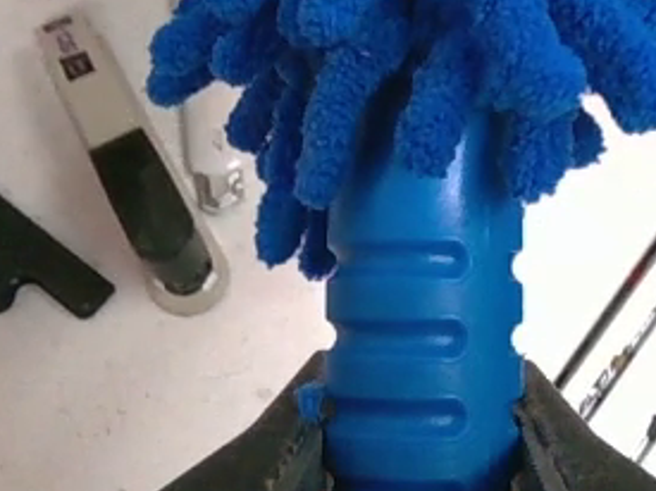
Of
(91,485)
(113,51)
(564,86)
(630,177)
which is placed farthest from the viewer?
(113,51)

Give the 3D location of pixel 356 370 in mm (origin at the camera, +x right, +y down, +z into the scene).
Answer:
(3, 14, 107)

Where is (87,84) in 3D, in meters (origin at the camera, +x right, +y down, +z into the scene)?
(-0.106, -0.072, 0.433)

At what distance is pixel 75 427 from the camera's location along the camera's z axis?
0.430m

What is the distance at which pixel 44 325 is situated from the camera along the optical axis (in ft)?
1.458

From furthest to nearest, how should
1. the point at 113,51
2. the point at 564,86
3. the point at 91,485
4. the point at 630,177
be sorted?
the point at 113,51 > the point at 630,177 > the point at 91,485 > the point at 564,86

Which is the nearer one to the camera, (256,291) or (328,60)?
(328,60)

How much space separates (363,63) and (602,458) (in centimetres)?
5.0

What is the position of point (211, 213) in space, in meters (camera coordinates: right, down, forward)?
(-0.054, -0.015, 0.453)

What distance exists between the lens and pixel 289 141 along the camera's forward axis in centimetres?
11.9

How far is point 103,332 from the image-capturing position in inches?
17.40

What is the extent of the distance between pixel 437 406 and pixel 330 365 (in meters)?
0.014

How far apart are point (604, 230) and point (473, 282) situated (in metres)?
0.359

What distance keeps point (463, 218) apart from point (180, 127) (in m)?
0.377

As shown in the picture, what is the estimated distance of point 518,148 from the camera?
10.3 cm

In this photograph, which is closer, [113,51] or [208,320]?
[208,320]

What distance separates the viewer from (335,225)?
110 mm

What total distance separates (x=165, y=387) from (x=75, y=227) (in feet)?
0.294

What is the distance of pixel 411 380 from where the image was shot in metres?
0.104

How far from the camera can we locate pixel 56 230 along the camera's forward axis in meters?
0.458

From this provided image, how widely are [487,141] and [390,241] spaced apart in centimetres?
1.6

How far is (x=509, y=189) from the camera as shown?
0.350 feet

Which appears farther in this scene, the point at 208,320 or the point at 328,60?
the point at 208,320
